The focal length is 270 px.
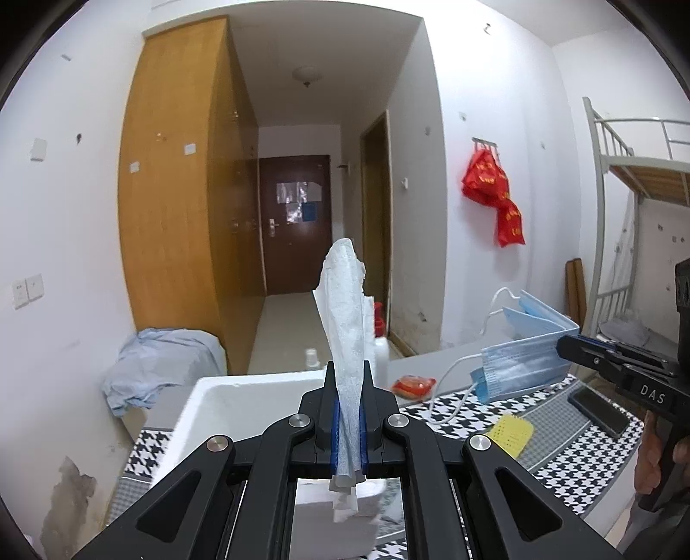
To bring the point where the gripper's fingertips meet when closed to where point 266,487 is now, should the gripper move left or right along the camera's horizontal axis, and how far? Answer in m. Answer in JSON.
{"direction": "left", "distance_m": 0.020}

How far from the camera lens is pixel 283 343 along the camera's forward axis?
2.386 metres

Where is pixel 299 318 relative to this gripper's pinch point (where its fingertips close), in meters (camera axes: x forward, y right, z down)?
(2.824, -0.528, 0.179)

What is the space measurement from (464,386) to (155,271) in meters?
1.495

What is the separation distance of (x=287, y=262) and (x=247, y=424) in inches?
144.22

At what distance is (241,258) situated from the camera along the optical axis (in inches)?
82.78

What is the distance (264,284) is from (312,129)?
2452 mm

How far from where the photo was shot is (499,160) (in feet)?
4.286

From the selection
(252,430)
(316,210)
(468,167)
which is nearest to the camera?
(252,430)

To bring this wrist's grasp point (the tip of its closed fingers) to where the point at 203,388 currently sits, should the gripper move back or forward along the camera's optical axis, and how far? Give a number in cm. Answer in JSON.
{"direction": "forward", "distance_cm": 12.9}

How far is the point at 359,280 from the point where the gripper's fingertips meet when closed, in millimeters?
45

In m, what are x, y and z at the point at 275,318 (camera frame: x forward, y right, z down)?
(2.973, -0.817, 0.224)

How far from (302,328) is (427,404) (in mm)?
2341

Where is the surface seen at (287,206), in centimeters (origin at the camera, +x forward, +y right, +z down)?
(358.4, -85.4, -133.5)

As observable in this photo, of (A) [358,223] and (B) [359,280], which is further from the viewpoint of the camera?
(A) [358,223]

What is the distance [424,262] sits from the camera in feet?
5.450

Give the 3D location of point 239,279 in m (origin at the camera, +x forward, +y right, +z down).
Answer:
(1.984, -0.851, -0.160)

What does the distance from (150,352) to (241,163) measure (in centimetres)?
182.9

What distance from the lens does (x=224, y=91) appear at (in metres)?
1.186

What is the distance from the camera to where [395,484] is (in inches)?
11.53

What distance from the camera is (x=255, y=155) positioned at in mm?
3062

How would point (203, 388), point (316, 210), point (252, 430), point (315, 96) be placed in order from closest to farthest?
1. point (203, 388)
2. point (252, 430)
3. point (315, 96)
4. point (316, 210)

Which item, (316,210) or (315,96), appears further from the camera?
(316,210)

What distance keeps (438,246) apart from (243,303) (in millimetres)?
1540

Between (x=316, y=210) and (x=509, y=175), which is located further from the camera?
(x=316, y=210)

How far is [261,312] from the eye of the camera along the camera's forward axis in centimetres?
319.0

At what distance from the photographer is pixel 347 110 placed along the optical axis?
110.46 inches
